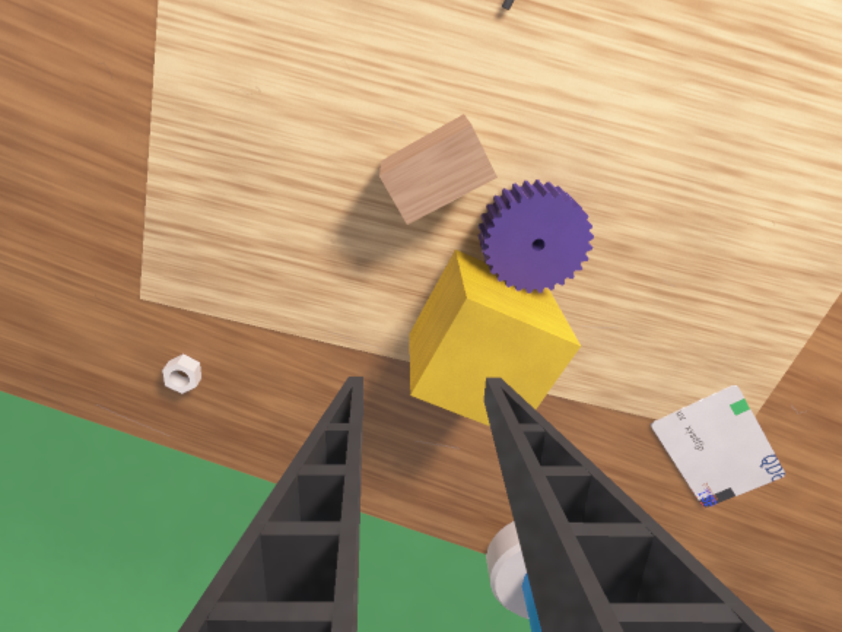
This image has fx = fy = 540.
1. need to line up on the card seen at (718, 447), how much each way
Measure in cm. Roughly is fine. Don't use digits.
right: twenty-one centimetres; down: seventeen centimetres
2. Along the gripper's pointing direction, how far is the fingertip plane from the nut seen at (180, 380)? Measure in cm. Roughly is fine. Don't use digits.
twenty centimetres
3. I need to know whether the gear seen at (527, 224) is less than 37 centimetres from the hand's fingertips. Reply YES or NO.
YES
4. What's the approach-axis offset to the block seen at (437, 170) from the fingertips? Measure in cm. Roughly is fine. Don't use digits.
fifteen centimetres
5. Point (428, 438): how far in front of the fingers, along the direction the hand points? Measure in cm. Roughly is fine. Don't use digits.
nineteen centimetres
